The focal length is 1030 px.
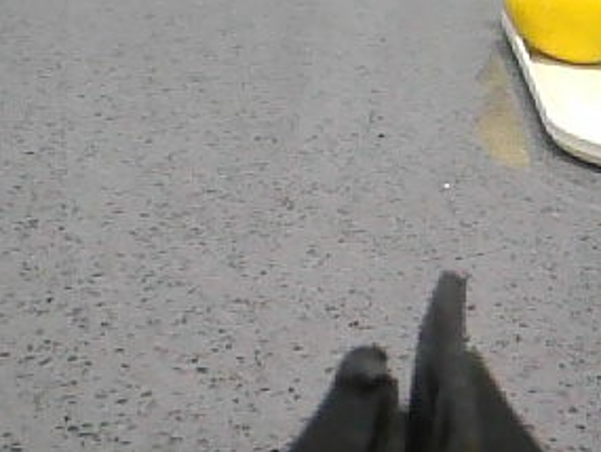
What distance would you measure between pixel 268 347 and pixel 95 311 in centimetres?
5.0

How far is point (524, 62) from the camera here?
0.550m

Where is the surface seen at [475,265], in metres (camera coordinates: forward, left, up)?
(0.349, -0.060, -0.013)

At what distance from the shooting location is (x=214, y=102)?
0.468 m

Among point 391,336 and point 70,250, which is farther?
point 70,250

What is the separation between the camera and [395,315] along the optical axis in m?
0.315

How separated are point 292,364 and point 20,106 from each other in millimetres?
206

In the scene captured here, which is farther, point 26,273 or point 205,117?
point 205,117

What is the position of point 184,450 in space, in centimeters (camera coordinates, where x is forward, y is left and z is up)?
(25.1, 2.7, -5.3)

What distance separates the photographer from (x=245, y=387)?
275 millimetres

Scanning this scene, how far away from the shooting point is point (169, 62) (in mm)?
514

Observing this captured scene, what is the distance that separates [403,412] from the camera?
0.398 feet

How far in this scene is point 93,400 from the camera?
265 millimetres

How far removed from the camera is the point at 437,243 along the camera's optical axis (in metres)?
0.361

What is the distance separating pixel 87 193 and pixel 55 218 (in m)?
0.022

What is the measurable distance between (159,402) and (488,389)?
0.568ft

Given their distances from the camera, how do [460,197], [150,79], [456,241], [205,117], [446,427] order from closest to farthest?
[446,427]
[456,241]
[460,197]
[205,117]
[150,79]

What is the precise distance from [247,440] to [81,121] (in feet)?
0.696

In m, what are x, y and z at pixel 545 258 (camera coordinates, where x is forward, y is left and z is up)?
(0.360, -0.086, -0.012)

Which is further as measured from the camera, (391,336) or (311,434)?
(391,336)

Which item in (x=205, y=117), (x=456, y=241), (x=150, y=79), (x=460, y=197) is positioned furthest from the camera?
(x=150, y=79)

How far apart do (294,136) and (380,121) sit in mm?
49

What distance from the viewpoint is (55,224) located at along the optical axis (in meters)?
0.347
